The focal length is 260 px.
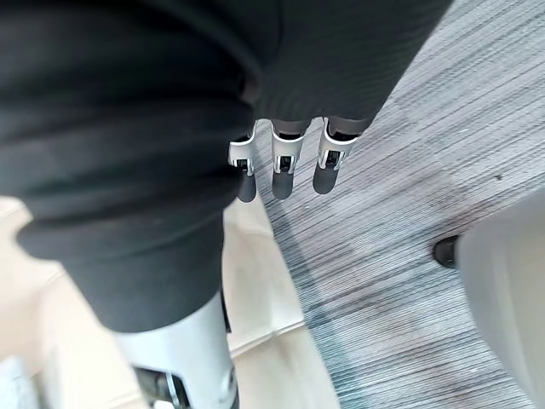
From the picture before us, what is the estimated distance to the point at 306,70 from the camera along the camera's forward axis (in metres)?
0.062

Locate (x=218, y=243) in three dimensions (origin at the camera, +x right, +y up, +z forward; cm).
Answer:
(-1.2, -0.7, 6.7)

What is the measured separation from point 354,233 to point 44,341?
0.558m

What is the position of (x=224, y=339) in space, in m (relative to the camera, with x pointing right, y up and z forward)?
(-0.012, -0.036, 0.074)

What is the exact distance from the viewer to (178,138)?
0.155 feet

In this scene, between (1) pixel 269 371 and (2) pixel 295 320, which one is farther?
(2) pixel 295 320

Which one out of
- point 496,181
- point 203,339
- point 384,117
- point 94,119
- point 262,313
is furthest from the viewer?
point 384,117

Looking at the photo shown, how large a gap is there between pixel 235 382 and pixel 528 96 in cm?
68.2

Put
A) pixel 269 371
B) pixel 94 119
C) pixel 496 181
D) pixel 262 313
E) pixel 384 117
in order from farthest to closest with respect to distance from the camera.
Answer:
1. pixel 384 117
2. pixel 496 181
3. pixel 262 313
4. pixel 269 371
5. pixel 94 119

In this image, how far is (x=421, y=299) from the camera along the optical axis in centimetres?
50.8

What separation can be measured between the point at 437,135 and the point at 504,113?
11.4 centimetres

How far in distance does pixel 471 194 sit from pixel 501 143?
10.7 cm

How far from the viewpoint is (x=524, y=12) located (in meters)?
0.479

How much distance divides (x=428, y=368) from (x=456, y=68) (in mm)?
602

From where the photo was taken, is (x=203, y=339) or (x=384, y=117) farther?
(x=384, y=117)

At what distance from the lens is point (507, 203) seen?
0.464 metres

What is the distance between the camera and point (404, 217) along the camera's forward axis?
533mm

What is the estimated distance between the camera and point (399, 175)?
1.792 feet

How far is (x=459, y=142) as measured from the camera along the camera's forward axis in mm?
505

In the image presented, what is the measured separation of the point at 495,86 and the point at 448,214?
26.2 centimetres

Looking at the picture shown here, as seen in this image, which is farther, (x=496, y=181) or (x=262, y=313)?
(x=496, y=181)

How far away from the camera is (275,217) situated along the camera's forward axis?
26.01 inches

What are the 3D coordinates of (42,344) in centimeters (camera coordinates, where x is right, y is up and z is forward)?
(-29.5, -17.1, 33.4)
